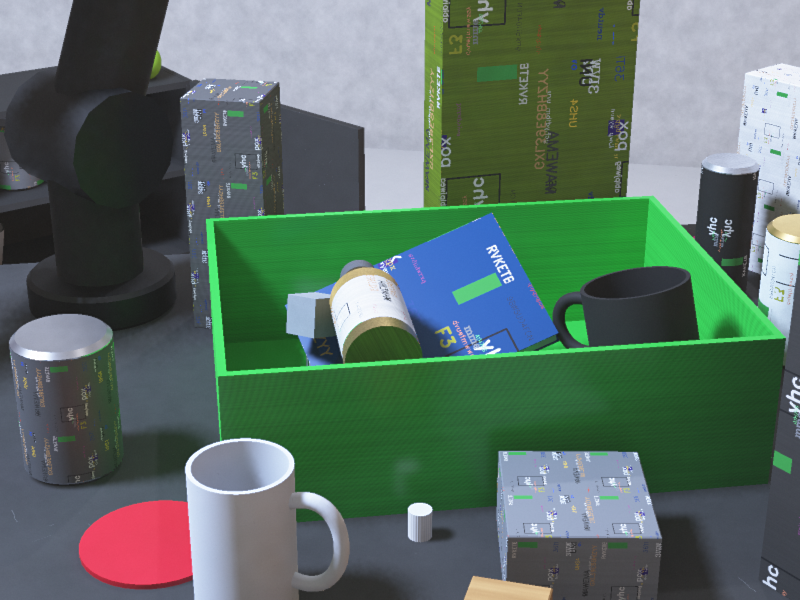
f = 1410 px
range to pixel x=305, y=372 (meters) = 0.95
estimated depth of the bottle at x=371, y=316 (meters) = 1.01
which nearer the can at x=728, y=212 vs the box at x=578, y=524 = box
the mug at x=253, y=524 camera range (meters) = 0.85
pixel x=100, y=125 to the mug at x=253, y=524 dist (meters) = 0.49
